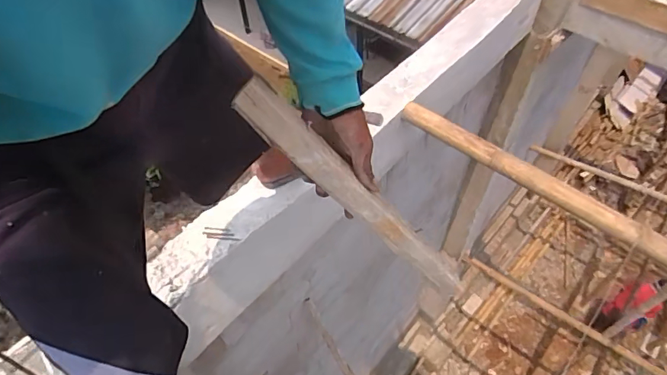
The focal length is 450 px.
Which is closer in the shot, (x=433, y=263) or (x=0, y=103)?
(x=0, y=103)

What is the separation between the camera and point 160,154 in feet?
2.100

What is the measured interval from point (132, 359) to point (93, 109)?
341 millimetres

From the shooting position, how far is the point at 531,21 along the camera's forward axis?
2.160 meters

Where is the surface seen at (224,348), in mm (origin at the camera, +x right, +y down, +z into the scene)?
(-390, 584, 1645)

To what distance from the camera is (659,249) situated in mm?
1224

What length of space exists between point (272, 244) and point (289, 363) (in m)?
1.157

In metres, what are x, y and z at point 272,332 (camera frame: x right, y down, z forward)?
(-0.274, 0.665, 2.071)

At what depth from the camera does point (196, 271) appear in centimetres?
118.3

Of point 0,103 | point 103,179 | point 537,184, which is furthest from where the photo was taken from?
point 537,184

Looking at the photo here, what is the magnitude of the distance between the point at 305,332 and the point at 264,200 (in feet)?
3.518

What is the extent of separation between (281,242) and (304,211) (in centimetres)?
12.4

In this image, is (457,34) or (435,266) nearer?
(435,266)

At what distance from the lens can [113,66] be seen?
33.0 cm

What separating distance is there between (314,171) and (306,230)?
989 mm

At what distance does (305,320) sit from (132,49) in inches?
73.73

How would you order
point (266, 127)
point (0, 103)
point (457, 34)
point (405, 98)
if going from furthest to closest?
point (457, 34)
point (405, 98)
point (266, 127)
point (0, 103)

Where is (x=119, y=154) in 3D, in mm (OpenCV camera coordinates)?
(-257, -40, 554)

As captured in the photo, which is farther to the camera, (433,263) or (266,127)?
(433,263)

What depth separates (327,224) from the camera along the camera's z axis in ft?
5.095

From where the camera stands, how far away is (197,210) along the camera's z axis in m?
1.267

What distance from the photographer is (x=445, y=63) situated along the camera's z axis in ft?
5.601

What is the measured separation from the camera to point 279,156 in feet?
4.138
